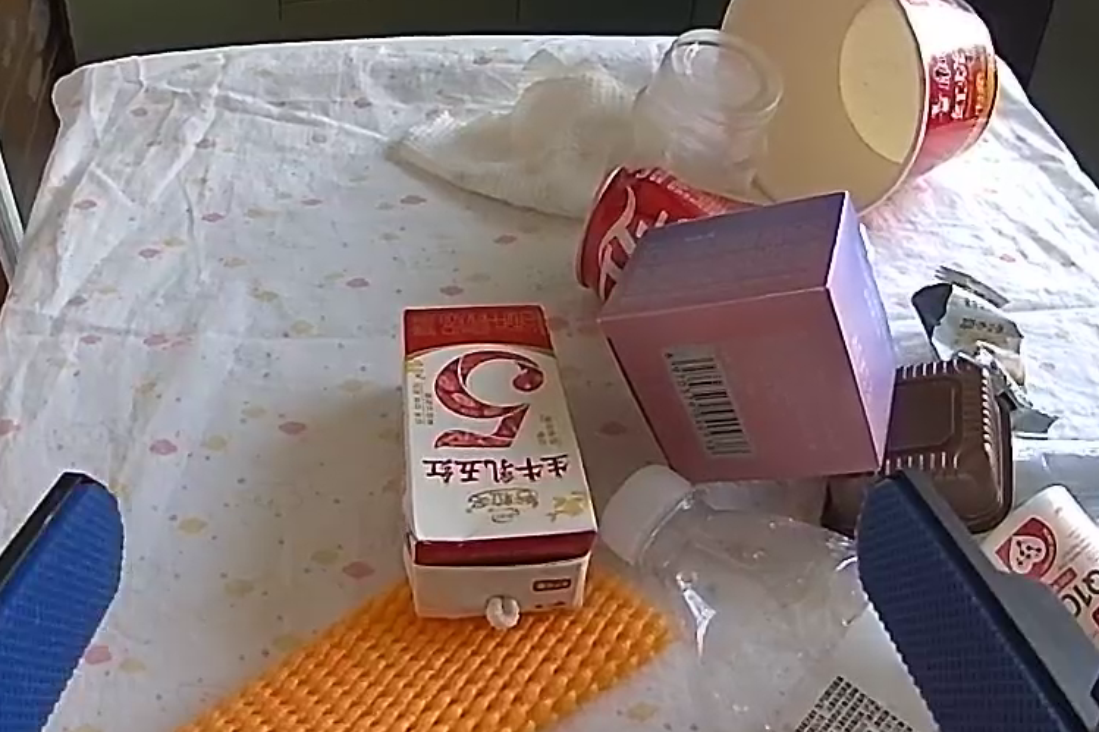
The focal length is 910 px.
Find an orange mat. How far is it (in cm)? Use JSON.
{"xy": [413, 718], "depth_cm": 21.9}
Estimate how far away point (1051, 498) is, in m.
0.245
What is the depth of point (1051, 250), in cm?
42.6
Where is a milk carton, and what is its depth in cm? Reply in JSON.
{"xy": [493, 446], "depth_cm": 26.8}
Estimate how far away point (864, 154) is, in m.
0.466
